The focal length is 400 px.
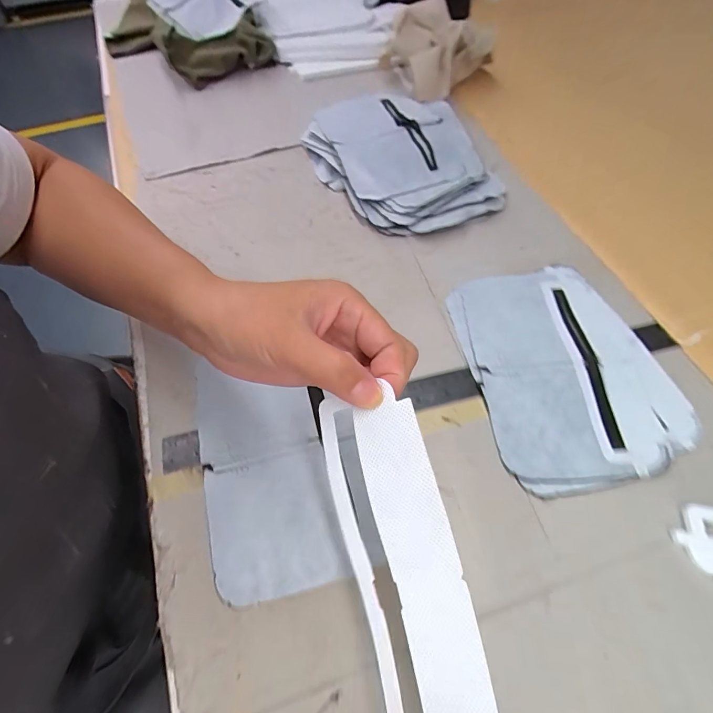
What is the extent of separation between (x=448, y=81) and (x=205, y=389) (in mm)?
508

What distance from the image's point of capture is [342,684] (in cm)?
23.5

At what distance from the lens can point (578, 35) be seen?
2.539ft

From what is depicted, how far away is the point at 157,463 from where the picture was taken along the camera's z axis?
30.0 cm

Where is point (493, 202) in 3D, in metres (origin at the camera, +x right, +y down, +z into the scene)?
(0.150, -0.169, 0.438)

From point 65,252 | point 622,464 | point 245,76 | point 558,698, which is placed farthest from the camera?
point 245,76

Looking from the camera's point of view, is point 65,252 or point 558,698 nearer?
point 558,698

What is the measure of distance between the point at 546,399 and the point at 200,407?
28.0 cm

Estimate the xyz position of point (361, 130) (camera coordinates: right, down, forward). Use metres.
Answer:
(0.006, -0.269, 0.475)

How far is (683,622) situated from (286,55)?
78.2cm

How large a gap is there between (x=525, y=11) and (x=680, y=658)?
919 millimetres

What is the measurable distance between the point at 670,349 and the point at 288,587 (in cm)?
37.6

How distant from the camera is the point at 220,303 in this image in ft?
0.677

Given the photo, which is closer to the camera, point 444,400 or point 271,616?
point 271,616

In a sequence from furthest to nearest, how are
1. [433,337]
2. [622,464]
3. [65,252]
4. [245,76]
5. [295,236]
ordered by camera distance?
[245,76]
[295,236]
[433,337]
[622,464]
[65,252]

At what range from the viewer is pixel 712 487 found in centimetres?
29.7

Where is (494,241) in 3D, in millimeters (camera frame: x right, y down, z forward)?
(145, -121, 420)

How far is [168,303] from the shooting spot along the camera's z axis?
0.226 metres

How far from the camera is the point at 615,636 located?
24.7cm

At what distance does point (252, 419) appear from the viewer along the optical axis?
1.049 ft

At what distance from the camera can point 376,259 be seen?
414 millimetres

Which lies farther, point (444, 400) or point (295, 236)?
point (295, 236)

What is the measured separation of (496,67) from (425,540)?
88.1cm
